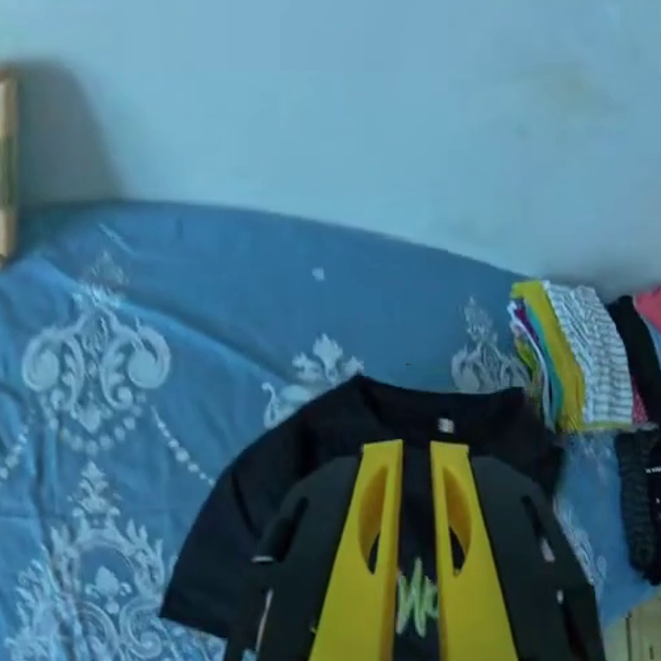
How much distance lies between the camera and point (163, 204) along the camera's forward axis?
2.620 ft

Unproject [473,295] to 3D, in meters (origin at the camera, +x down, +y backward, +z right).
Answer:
(-0.110, -0.968, 0.377)

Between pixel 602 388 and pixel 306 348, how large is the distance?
703 mm

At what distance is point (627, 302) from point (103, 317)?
1.39 metres

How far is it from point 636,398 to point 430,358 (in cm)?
75.3

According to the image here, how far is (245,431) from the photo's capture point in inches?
23.63

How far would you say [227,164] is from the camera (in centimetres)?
75.7

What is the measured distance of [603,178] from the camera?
2.477 ft

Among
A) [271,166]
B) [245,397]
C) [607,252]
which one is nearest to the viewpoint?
[245,397]

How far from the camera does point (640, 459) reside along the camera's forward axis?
2.620 ft

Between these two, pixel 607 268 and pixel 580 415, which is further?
pixel 607 268

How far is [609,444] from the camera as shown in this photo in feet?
2.93

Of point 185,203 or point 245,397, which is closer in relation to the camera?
point 245,397

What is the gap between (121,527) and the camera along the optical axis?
46.6cm

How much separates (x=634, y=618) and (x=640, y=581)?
91.5cm

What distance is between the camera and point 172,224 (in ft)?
2.55

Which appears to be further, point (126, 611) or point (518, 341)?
point (518, 341)

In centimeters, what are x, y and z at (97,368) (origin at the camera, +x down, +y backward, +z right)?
(3.5, -59.0, -40.2)

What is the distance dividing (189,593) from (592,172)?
1.19 metres

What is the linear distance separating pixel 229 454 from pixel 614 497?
106.6 cm

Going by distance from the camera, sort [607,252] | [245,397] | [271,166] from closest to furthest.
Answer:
[245,397] < [271,166] < [607,252]

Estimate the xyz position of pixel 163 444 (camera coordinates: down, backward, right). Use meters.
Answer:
(0.162, -0.552, -0.273)

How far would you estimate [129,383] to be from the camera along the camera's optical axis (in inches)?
23.27
